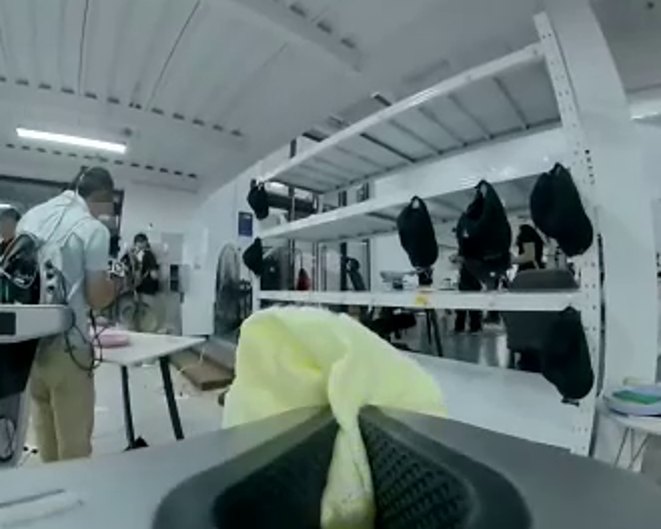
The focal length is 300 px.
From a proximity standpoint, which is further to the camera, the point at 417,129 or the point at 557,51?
the point at 417,129

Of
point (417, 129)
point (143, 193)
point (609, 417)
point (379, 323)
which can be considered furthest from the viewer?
point (143, 193)

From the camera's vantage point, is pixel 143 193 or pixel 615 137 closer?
pixel 615 137

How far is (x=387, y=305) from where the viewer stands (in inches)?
48.43

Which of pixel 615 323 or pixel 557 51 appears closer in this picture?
pixel 557 51

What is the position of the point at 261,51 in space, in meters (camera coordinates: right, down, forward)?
(-0.557, -1.647, 2.022)

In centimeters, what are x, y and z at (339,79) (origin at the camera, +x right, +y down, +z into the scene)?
(6.1, -155.5, 228.3)

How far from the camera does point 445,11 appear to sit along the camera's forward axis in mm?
1541

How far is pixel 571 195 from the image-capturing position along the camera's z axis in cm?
66.2

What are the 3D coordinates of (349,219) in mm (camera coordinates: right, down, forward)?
(98, -236, 1565)

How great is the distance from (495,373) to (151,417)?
2.480m

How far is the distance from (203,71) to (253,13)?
0.962 metres

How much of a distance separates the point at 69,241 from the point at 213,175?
3.684 m

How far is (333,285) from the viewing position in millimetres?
7076

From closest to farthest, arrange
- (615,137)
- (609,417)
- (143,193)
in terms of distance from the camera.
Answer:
(609,417), (615,137), (143,193)

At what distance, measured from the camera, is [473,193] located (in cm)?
103.6

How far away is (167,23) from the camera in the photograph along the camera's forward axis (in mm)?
1627

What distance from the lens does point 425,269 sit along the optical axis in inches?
43.01

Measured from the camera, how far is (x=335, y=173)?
2.035 meters

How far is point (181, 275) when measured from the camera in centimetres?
423.1

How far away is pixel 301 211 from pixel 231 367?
13.154ft

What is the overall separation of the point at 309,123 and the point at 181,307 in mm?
3146

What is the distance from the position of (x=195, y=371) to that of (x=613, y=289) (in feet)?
11.739
